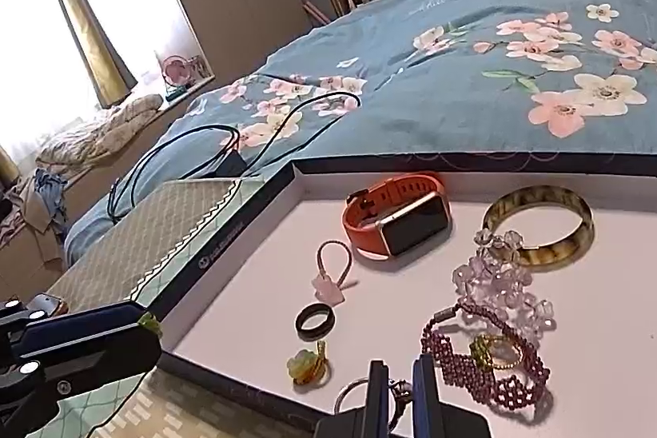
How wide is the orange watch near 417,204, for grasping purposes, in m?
I'd put it at 0.063 meters.
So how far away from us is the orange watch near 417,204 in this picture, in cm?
Looks like 28.2 centimeters.
